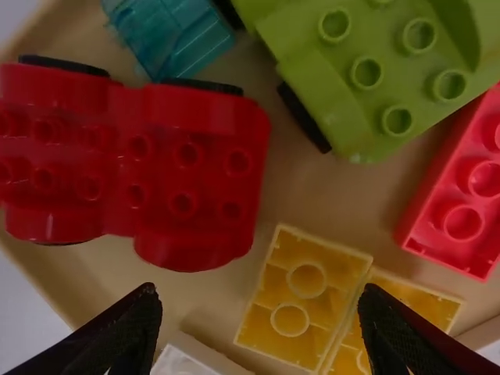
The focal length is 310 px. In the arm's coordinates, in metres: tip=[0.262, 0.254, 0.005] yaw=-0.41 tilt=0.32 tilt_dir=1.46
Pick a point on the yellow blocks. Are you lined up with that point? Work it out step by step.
Yellow blocks: pixel (301, 301)
Where the gripper would land: (261, 283)
Gap right in the image ~ 0.014 m
Gap up in the image ~ -0.005 m
Image right, in the arm's axes = (cos(yaw), sin(yaw)) = (cos(-0.41), sin(-0.41)) = (0.917, -0.399)
Image up, in the arm's axes = (-sin(yaw), cos(yaw)) = (0.399, 0.917)
Move = gap right * image right + gap up * image up = 0.014 * (0.917, -0.399) + (-0.005) * (0.399, 0.917) = (0.011, -0.010) m
Goal = tip + move = (0.262, 0.254) + (0.011, -0.010) = (0.273, 0.244) m
Distance to move = sqrt(0.011**2 + (-0.010)**2) = 0.015 m
Lined up (within 0.02 m)? 0.015 < 0.02, so yes
